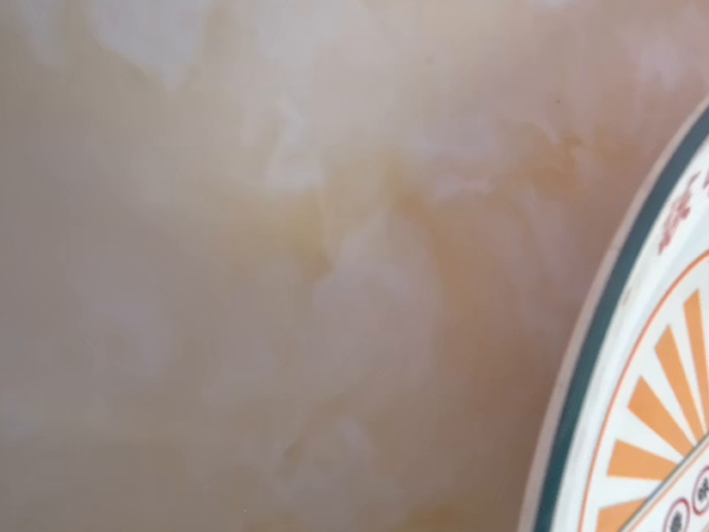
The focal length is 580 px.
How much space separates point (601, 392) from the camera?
114 millimetres

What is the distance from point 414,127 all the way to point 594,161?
0.045m

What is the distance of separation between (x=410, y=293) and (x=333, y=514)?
0.039 meters

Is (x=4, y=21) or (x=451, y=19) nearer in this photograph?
(x=4, y=21)

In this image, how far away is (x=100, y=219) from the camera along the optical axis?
3.44 inches

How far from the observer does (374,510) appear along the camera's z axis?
10.8cm

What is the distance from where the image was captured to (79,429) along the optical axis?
8.9 centimetres

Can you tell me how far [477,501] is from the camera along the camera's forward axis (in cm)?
11.7

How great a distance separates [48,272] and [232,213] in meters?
0.023

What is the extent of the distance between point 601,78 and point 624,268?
0.057 metres

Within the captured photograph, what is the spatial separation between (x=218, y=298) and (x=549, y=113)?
0.232ft

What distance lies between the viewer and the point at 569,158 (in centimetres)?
11.7

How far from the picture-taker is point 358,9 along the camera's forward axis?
9.7 centimetres

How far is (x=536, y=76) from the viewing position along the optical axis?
4.40 inches

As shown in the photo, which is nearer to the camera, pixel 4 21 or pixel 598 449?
pixel 4 21

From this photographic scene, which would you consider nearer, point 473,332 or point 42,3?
point 42,3

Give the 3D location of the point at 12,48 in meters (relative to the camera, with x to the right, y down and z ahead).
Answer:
(-0.038, -0.023, 0.083)

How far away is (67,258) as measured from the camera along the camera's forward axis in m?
0.086

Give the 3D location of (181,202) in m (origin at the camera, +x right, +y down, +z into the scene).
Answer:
(-0.022, -0.008, 0.091)

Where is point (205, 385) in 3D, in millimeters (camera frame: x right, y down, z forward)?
(-21, 17, 94)
